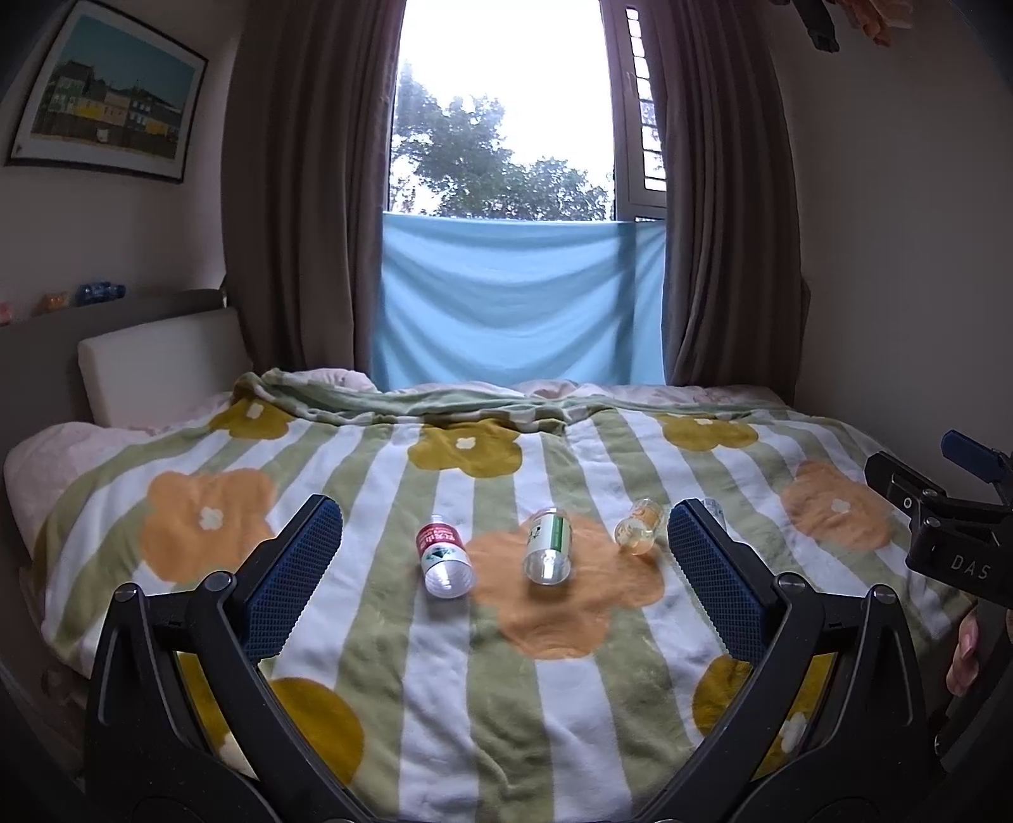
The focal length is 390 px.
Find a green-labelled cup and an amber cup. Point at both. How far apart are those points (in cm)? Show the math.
Green-labelled cup: at (547, 553), depth ≈ 49.5 cm
Amber cup: at (637, 535), depth ≈ 54.9 cm
Difference in the image plane ≈ 14.6 cm
Depth difference = 54.9 − 49.5 = 5.4 cm
Straight-line distance = √(difference in the image plane² + depth difference²) = √(14.6² + 5.4²) = 15.6 cm
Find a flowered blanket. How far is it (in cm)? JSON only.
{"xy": [392, 640], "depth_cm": 37.6}
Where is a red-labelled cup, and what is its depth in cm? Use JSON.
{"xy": [445, 557], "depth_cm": 47.0}
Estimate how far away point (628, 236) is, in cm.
135.3
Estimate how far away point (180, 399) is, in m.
0.775
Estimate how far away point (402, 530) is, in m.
0.605
